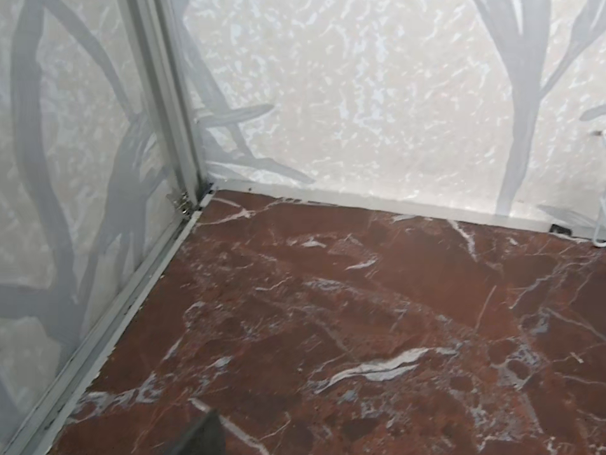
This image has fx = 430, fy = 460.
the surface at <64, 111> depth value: 417 millimetres.
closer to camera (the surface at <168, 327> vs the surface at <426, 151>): The surface at <168, 327>.
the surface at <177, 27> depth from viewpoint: 478 millimetres.
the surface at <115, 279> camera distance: 510 millimetres.
